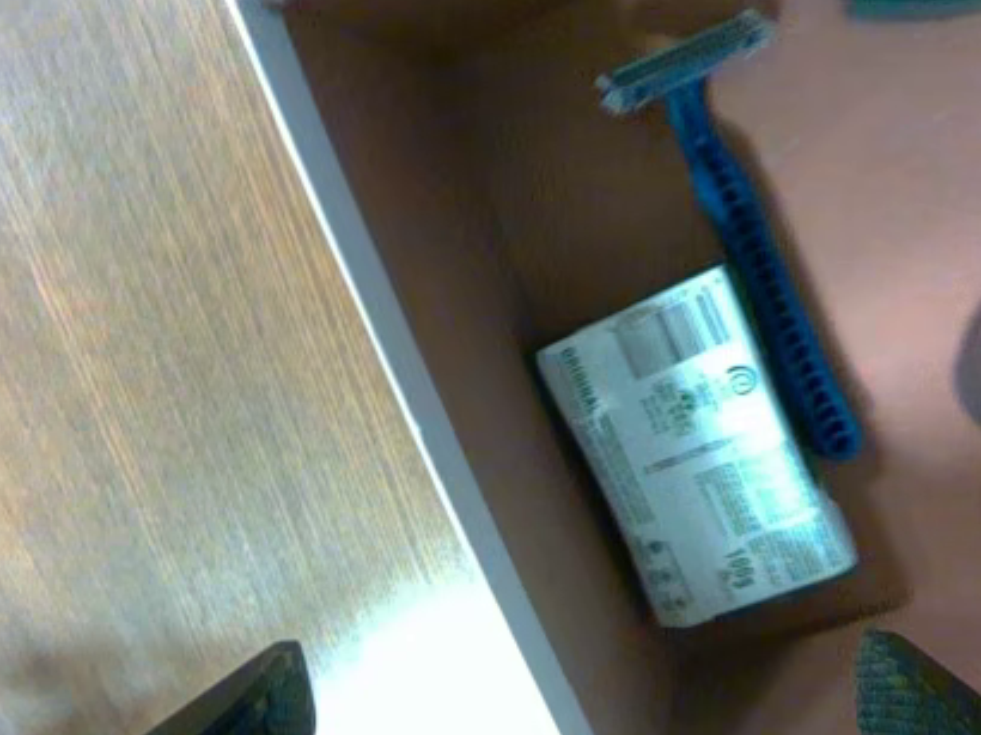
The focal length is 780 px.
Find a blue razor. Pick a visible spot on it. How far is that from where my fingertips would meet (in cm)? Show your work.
Where the fingertips would meet: pixel (561, 685), depth ≈ 9.5 cm
Blue razor: pixel (661, 77), depth ≈ 19.0 cm
Forward = object depth - fingertip depth = 19.0 - 9.5 = 9.5 cm
Right of the fingertips ≈ 2.4 cm
Down from the fingertips ≈ -11.4 cm
Distance = √(forward² + right² + down²) = √(9.5² + 2.4² + (-11.4)²) = 15.0 cm
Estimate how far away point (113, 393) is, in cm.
27.0
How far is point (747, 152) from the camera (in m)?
0.20
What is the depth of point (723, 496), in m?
0.20
